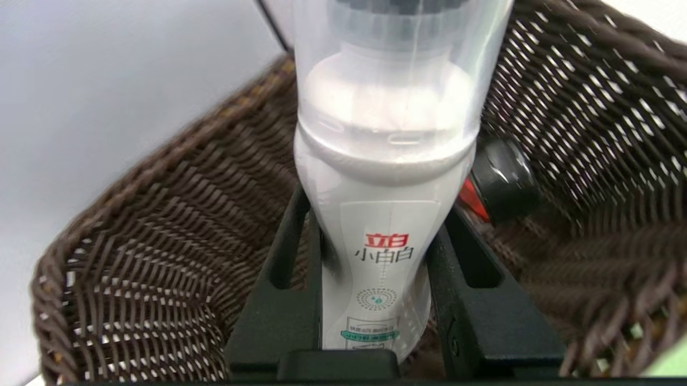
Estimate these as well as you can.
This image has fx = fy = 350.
### Say how much deeper the spot at pixel <141, 81> sits than the spot at pixel <491, 306>. Use centimetres.
6.9

### Tell me the distance from the viewpoint to the spot at pixel <245, 290>. Use centimetres.
24.6

### The spot at pixel <396, 304> vs the spot at pixel <587, 349>: how much deeper into the scene is the first? Use centimetres.
2.8

### Range to the spot at pixel <392, 131>? Use centimetres.
9.3

